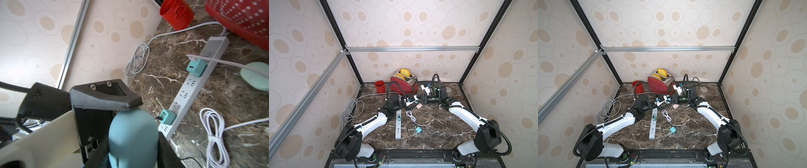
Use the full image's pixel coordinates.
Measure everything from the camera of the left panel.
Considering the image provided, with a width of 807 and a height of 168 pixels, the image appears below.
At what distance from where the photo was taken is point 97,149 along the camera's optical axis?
71 millimetres

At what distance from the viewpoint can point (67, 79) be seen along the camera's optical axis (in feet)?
2.002

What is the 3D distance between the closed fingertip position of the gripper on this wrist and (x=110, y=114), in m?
0.062

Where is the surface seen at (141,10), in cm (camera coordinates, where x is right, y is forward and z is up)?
(5.2, 62.2, 45.2)

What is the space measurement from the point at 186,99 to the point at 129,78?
50.0 cm

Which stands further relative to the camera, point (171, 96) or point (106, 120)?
point (171, 96)

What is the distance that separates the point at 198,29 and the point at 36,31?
764mm

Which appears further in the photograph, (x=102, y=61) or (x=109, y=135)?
(x=102, y=61)

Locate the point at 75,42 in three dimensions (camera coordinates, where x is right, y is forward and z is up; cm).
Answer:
(-33.1, 52.9, 21.8)

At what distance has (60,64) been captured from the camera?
56.7 centimetres

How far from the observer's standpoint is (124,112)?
0.280 feet

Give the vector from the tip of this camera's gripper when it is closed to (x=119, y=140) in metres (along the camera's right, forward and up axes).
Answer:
(-0.012, -0.022, 0.009)

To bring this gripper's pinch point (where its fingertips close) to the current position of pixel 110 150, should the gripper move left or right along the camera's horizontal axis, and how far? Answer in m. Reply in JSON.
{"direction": "left", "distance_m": 0.020}

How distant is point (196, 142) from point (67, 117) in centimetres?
32.5

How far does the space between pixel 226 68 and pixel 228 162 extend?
0.213m

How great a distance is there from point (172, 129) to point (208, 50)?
258 millimetres

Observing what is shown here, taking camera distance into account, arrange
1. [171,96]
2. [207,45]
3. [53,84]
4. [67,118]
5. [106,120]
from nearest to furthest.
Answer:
[67,118] → [106,120] → [207,45] → [171,96] → [53,84]

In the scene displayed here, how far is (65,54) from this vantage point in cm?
53.8

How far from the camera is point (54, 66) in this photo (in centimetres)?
56.0

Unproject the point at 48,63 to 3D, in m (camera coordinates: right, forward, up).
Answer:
(-0.499, 0.546, 0.106)

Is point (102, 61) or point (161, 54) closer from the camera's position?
point (161, 54)

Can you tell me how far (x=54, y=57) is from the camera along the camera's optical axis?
1.786 feet

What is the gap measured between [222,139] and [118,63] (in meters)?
0.628

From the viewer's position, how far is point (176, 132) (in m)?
0.323

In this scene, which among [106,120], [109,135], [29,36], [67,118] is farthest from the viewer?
[29,36]

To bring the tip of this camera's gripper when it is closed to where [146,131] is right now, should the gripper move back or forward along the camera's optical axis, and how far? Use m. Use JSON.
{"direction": "back", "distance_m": 0.018}

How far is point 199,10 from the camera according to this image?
1.278 ft
